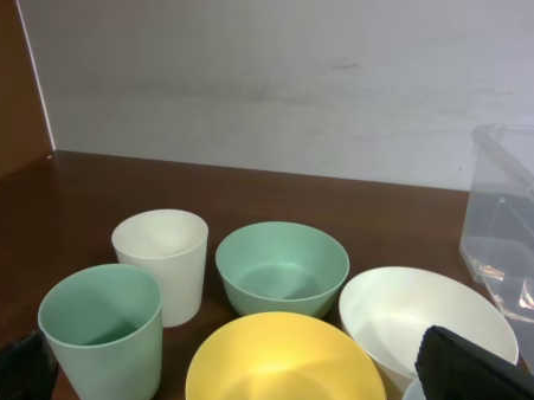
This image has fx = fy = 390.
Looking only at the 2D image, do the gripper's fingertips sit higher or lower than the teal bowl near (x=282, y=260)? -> lower
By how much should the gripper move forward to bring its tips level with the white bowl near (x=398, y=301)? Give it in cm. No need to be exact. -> 20
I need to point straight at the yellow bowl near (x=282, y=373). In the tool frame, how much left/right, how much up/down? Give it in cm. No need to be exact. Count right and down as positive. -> (3, 16)
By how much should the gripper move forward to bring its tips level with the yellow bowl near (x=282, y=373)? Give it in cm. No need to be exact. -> 13
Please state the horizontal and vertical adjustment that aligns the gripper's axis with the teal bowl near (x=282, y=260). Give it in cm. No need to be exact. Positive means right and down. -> (4, 15)
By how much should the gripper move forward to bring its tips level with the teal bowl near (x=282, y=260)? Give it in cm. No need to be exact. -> 28
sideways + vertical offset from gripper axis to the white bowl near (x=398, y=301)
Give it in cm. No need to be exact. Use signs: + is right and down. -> (14, 15)
